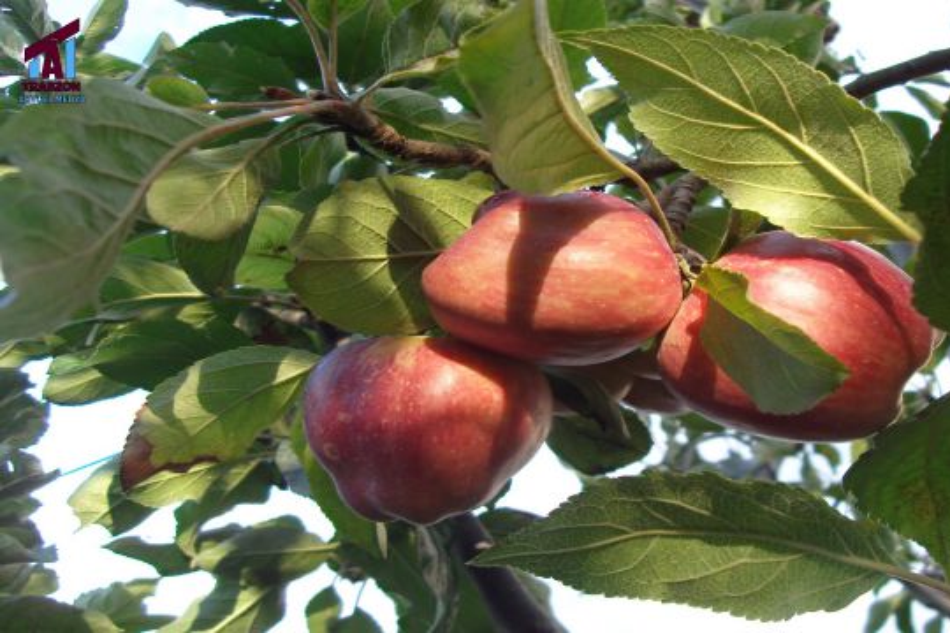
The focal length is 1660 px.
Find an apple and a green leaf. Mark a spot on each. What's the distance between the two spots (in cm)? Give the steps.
Apple: at (820, 310), depth ≈ 41.3 cm
Green leaf: at (702, 547), depth ≈ 44.6 cm
Difference in the image plane ≈ 6.9 cm
Depth difference = 44.6 - 41.3 = 3.3 cm
Total distance = sqrt(difference in the image plane^2 + depth difference^2) = sqrt(6.9^2 + 3.3^2) = 7.6 cm
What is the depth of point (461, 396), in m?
0.427
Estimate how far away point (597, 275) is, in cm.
40.5
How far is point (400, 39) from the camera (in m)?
0.493
